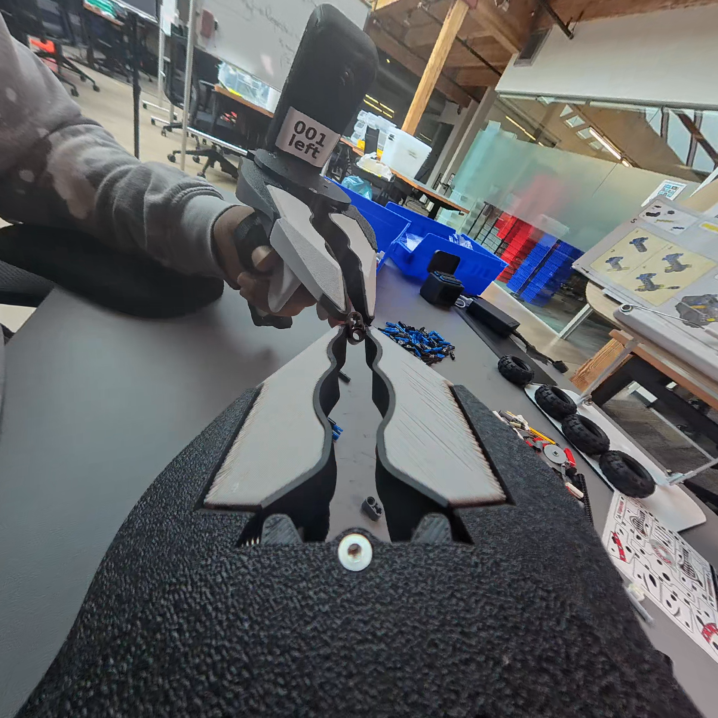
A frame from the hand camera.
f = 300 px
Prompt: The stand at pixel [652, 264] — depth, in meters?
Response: 0.383

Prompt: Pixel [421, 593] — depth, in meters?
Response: 0.047

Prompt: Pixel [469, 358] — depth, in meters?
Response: 0.482

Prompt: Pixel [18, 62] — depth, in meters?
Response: 0.233

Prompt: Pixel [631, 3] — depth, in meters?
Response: 3.487

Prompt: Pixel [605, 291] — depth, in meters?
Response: 0.406

